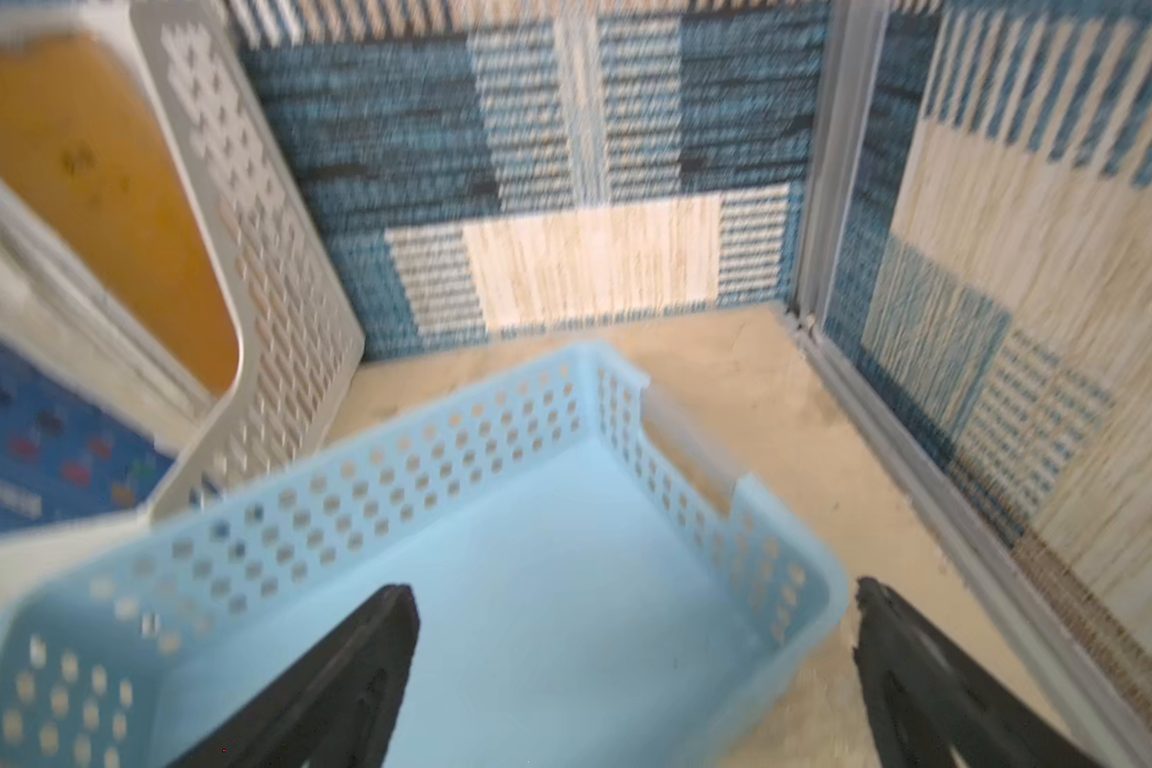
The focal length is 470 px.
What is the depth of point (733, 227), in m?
0.490
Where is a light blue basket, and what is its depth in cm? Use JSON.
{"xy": [624, 617], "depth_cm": 26.2}
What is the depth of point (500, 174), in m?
0.427
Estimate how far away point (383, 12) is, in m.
0.354
